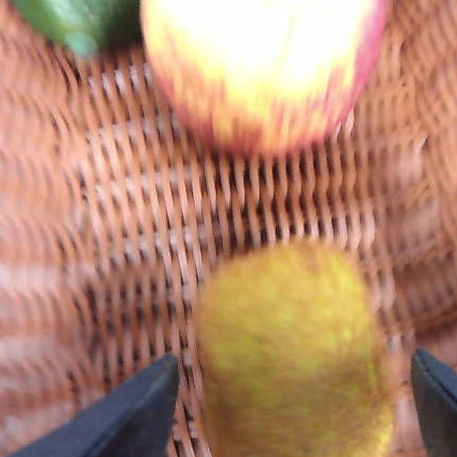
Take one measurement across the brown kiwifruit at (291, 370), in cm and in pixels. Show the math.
Physical size ≈ 5.0 cm
Endpoints: (202, 379), (388, 362)
Apparent size = √((388 - 202)² + (379 - 362)²) = 187 px
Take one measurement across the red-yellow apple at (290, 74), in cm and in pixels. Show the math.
Physical size ≈ 6.2 cm
Endpoints: (153, 74), (370, 74)
Apparent size = 370 - 153 = 217 px
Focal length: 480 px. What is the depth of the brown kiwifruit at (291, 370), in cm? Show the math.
Depth = focal length × physical size / apparent size = 480 × 5.0 / 187 = 12.8 cm
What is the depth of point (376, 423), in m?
0.125
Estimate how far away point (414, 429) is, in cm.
16.6
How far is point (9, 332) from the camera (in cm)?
13.6
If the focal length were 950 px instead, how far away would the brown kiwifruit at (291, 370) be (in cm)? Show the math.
Depth = focal length × physical size / apparent size = 950 × 5.0 / 187 = 25.4 cm
